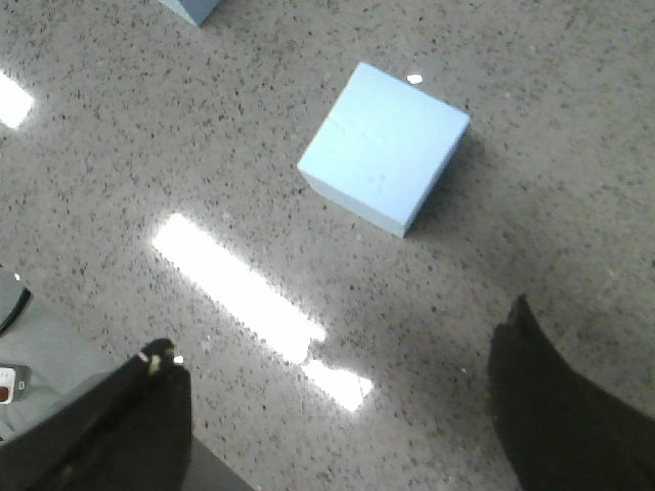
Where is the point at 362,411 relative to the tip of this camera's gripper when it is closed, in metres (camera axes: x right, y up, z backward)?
(0.018, -0.066, -0.163)

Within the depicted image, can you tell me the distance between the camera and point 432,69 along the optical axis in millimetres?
296

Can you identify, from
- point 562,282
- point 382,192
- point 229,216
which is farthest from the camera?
point 229,216

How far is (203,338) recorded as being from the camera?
295mm

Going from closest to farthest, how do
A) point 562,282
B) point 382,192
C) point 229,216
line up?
1. point 382,192
2. point 562,282
3. point 229,216

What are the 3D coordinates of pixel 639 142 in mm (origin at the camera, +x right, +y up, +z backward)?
(172, 50, -278)

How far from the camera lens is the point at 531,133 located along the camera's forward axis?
0.285m

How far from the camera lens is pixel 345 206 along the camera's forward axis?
0.283 metres

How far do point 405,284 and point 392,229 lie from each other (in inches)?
1.43

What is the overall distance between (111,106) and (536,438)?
307mm

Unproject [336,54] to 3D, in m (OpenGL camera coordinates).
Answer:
(0.007, 0.108, -0.304)

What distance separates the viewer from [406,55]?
0.979 ft

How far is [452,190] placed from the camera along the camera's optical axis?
28.7cm

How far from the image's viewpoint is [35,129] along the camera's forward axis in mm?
323

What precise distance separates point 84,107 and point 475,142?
24.1 centimetres

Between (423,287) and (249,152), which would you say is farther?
(249,152)

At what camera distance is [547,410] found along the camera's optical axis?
88 millimetres

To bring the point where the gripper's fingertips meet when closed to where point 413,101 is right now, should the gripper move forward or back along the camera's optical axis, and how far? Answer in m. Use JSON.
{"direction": "forward", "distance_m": 0.116}

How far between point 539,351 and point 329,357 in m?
0.195

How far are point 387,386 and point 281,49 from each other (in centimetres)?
20.8

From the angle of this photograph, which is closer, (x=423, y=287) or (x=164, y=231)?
(x=423, y=287)

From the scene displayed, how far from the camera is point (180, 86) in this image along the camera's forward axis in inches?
12.36

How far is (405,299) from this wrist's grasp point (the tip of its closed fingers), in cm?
17.2

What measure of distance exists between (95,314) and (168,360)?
0.228 m

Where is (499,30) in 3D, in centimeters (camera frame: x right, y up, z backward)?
(10.1, 11.8, -29.4)

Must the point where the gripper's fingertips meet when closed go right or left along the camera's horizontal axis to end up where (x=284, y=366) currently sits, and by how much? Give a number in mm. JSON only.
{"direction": "left", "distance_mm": 26}
